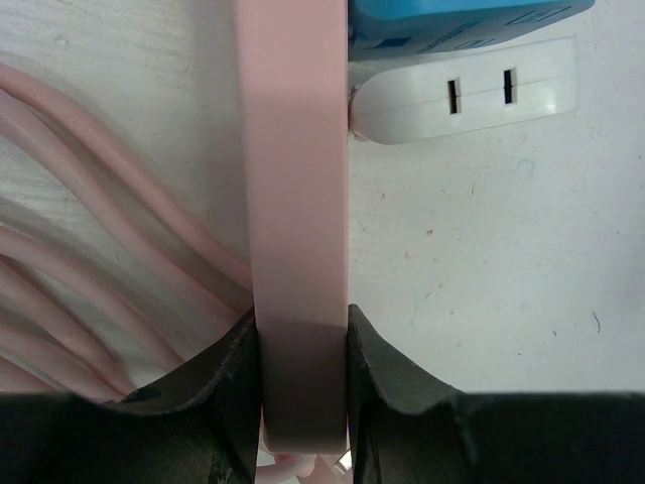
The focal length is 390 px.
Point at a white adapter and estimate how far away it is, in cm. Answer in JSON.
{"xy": [505, 86], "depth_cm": 8.8}
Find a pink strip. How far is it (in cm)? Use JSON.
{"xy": [292, 39], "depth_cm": 8.7}
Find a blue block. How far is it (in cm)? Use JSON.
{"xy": [386, 27], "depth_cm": 8.8}
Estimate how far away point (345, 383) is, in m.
0.116
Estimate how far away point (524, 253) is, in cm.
22.0
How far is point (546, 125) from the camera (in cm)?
19.6
